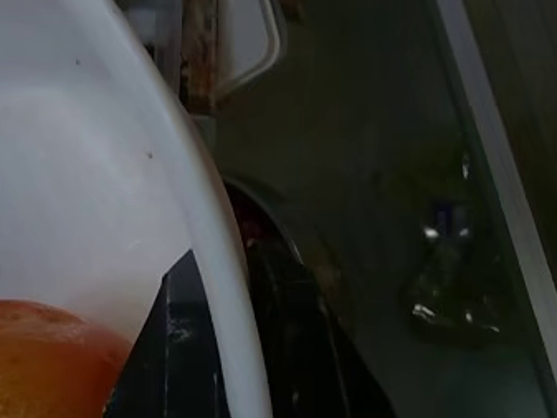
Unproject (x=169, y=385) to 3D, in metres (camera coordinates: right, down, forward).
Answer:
(-0.011, 0.019, 0.069)

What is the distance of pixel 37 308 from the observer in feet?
0.372

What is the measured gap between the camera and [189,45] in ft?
1.347

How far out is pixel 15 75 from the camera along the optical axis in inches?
4.76

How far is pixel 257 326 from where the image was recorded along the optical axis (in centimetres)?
7.3

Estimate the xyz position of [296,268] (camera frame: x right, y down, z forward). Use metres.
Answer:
(0.002, 0.007, 0.082)

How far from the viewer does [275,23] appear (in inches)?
16.48

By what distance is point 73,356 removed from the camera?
0.104m

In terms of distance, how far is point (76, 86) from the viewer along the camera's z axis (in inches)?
4.57

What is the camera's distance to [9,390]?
0.096 meters

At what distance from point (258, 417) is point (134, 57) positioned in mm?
39

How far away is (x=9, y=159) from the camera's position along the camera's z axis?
13.2 cm

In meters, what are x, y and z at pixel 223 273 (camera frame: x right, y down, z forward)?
(-0.006, 0.007, 0.068)

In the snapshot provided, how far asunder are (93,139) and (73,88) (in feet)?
0.033

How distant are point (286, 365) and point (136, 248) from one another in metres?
0.059
